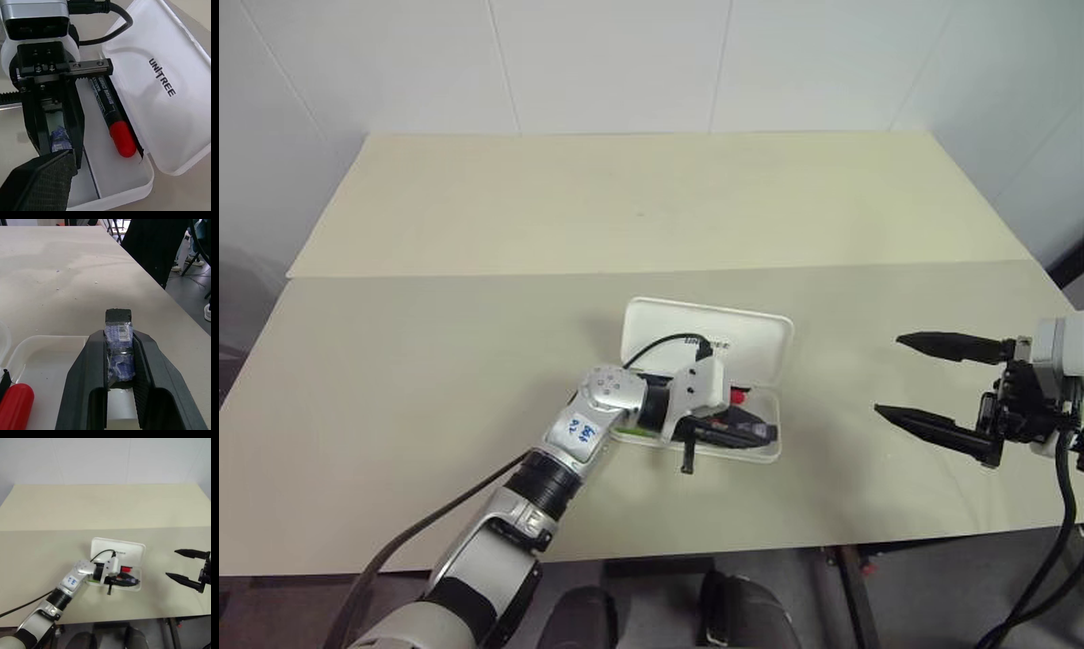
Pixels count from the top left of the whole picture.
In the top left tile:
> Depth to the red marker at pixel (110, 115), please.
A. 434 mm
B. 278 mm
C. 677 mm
B. 278 mm
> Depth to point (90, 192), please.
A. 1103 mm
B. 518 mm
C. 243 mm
C. 243 mm
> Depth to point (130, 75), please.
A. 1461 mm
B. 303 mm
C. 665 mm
B. 303 mm
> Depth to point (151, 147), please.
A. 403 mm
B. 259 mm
B. 259 mm
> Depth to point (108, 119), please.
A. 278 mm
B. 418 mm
A. 278 mm
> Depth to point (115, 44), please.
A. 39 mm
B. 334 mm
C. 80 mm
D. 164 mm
B. 334 mm
